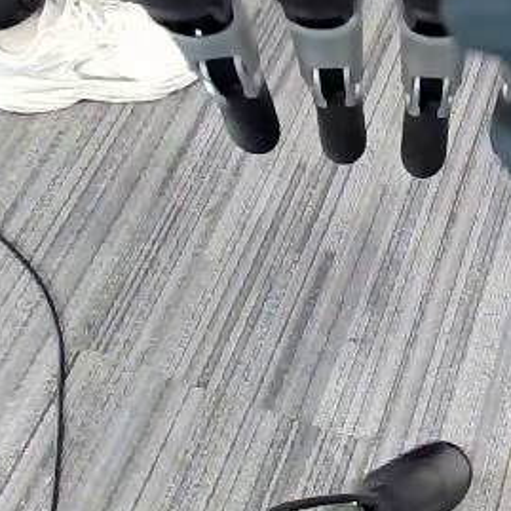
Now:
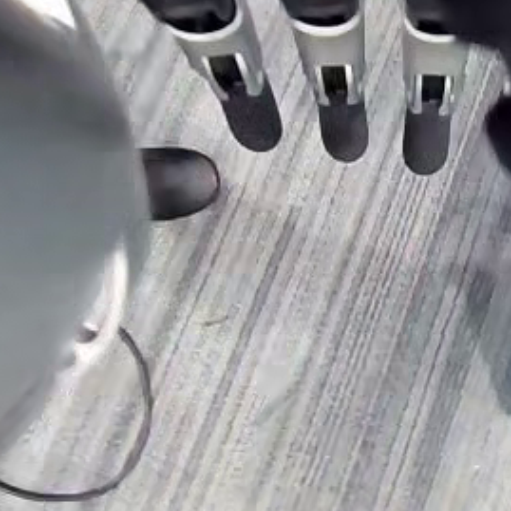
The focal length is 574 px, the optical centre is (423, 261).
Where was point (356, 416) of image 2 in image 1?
out of view
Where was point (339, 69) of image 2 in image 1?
on the gripper
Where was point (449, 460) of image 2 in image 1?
out of view
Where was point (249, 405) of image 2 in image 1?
out of view
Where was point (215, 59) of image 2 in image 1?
on the gripper
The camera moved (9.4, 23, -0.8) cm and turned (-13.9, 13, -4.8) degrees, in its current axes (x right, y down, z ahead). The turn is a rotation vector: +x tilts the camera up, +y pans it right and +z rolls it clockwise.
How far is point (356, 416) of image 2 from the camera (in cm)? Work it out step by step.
In image 1: out of view, so can't triangulate
Estimated depth ≈ 60.3 cm
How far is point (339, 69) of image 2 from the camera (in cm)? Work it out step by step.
In image 1: it moves with the camera, so can't triangulate
Estimated depth ≈ 15.4 cm
